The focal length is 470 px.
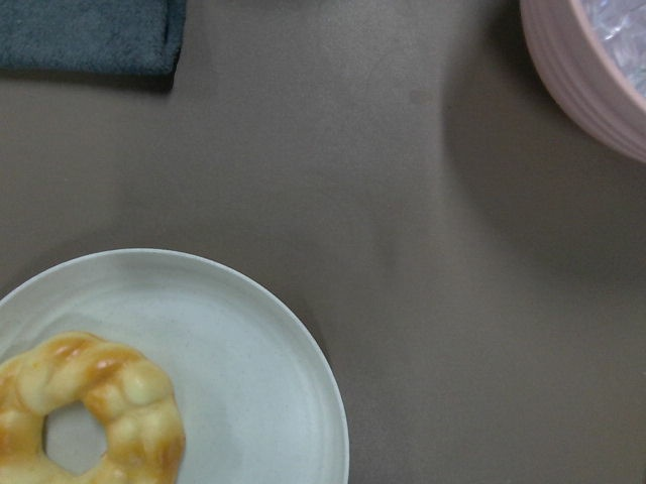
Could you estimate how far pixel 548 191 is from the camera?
262 millimetres

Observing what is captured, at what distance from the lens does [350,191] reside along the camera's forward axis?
25.8 centimetres

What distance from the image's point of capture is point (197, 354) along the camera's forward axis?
0.811ft

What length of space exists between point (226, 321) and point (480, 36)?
212 mm

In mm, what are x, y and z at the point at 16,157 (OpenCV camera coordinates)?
(-166, -45, 251)

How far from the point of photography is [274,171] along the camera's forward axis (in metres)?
0.257

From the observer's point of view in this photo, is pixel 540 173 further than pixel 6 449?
Yes

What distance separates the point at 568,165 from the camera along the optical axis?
0.864 ft

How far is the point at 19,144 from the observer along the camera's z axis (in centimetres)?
25.2

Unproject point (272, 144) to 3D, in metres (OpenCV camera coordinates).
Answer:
(-0.029, -0.053, 0.257)

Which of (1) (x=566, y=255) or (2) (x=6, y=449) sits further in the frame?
(1) (x=566, y=255)

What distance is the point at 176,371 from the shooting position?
0.246 m

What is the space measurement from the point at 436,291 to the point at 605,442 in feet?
0.414

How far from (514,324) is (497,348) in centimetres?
1.7

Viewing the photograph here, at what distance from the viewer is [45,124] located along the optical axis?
0.829ft

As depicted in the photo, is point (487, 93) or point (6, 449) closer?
point (6, 449)

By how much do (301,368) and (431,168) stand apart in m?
0.130

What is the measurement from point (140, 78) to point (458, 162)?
0.181 meters

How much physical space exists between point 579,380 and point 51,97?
0.330 metres

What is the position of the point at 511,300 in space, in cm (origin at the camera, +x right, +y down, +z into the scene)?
(10.4, 3.4, 25.9)

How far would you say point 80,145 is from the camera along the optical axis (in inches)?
9.96
